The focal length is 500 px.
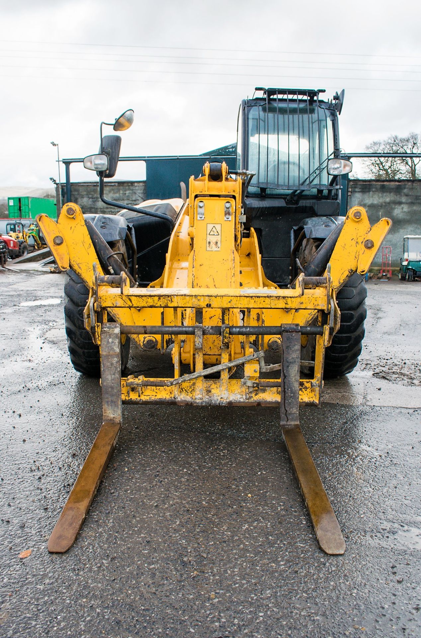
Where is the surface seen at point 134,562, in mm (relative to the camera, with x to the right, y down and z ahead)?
(-339, 1085, 2209)

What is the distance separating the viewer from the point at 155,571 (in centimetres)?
215

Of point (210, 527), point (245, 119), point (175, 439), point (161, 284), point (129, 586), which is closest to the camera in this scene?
point (129, 586)

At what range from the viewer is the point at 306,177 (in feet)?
18.1

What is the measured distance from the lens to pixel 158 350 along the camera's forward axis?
378cm

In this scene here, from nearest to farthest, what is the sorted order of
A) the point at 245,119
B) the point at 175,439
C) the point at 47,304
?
the point at 175,439 < the point at 245,119 < the point at 47,304

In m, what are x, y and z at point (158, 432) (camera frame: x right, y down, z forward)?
(-0.38, 0.82, 3.61)

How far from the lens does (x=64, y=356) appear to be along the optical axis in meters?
6.06

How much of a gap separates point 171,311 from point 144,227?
2561mm

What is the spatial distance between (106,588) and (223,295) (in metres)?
1.81

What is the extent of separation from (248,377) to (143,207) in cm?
375

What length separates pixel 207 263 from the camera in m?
3.86

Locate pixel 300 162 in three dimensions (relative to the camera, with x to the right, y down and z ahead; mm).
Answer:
(1003, -1745, 5539)

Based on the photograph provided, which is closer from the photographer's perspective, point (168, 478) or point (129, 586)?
point (129, 586)

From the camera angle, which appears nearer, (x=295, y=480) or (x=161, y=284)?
(x=295, y=480)

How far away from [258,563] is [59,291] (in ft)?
38.4

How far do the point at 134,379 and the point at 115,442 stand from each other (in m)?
0.43

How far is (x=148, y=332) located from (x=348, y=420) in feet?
6.02

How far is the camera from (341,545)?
2320 mm

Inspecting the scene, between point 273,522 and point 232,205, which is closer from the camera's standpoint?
point 273,522

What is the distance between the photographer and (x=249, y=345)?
3.63 meters

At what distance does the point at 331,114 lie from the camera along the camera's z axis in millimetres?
5672

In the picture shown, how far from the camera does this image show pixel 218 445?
3.40 m
